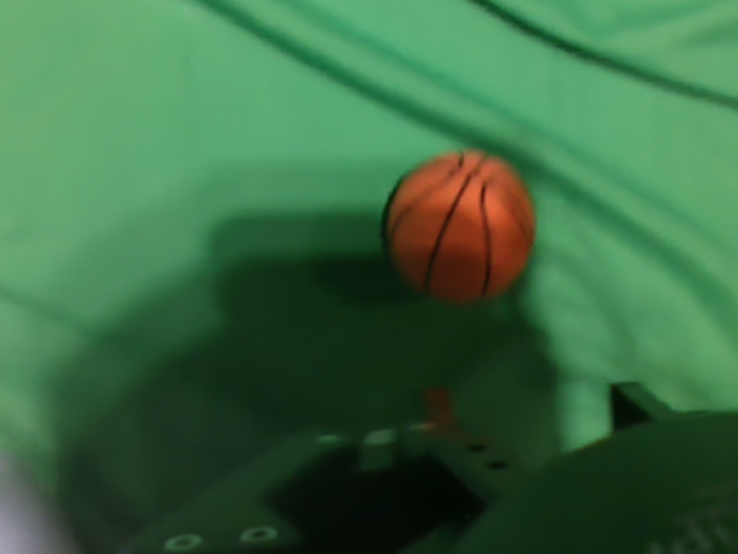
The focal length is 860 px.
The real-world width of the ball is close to 6.0 cm.
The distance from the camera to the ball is 32.9 cm.
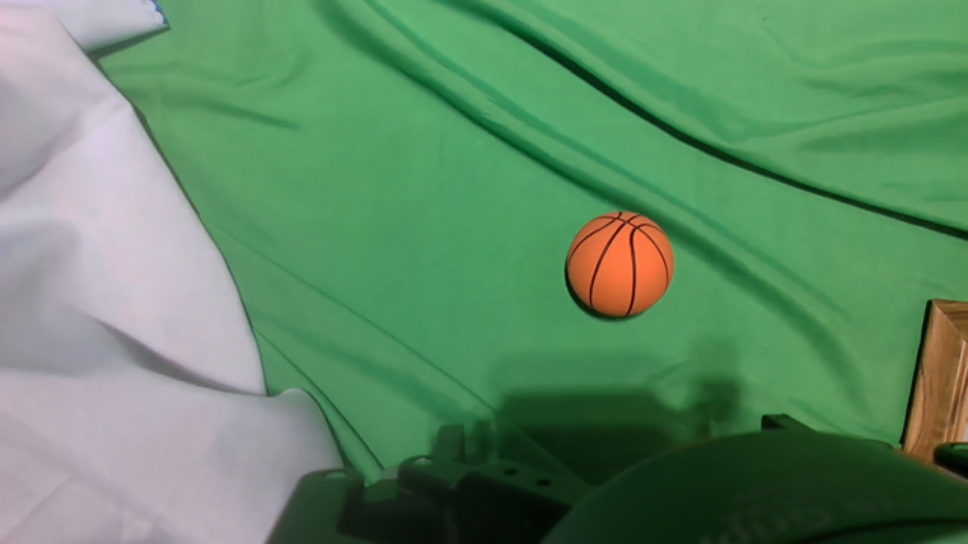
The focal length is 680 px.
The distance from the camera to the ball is 36.8 cm.
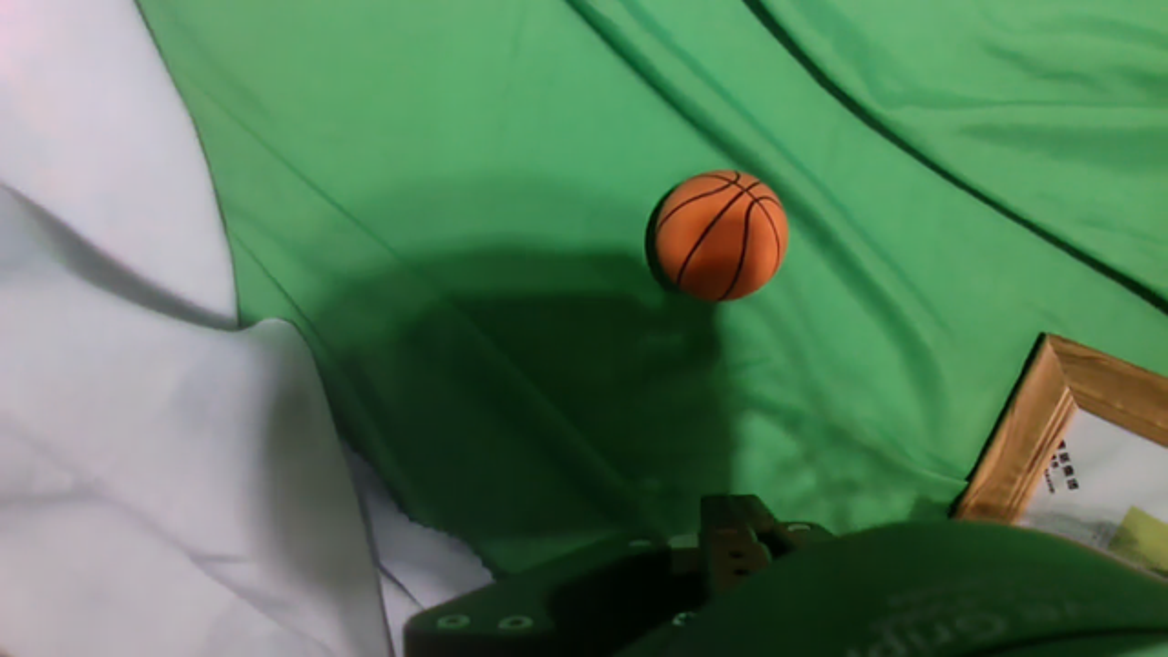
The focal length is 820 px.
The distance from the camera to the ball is 35.4 cm.
